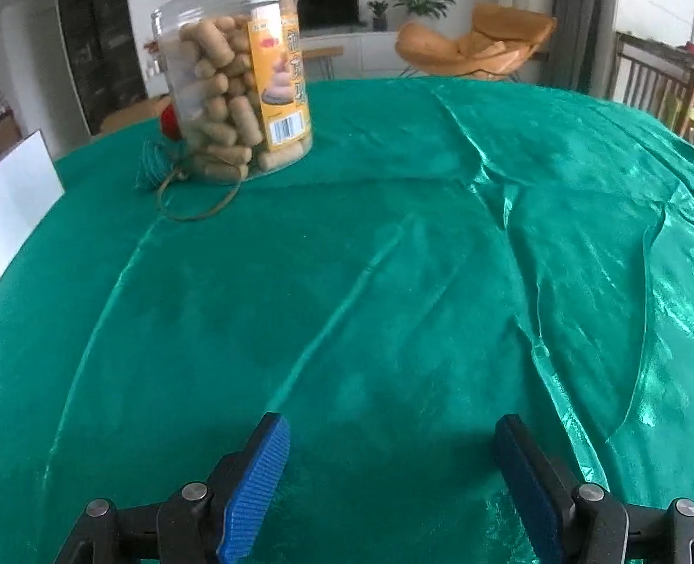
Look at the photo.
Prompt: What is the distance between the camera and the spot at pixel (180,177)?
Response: It's 11.0 inches away.

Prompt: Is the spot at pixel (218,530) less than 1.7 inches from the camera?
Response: no

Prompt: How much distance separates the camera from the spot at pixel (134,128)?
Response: Close to 19.6 inches.

